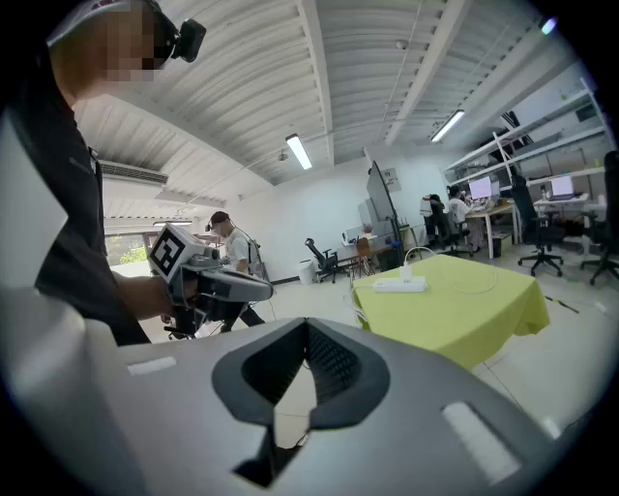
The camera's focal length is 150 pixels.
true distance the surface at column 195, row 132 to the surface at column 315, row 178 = 2.79m
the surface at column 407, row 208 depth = 3.03m
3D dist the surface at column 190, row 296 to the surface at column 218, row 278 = 0.06m
